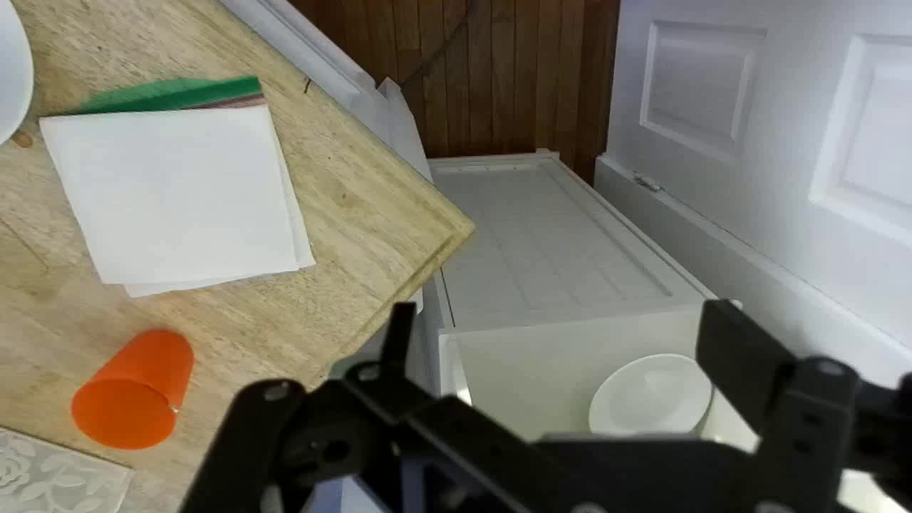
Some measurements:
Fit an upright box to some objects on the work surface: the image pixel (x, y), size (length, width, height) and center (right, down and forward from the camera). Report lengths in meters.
orange plastic cup: [133, 402], [0.074, 0.071, 0.083], [-0.272, 0.108, 0.460] m

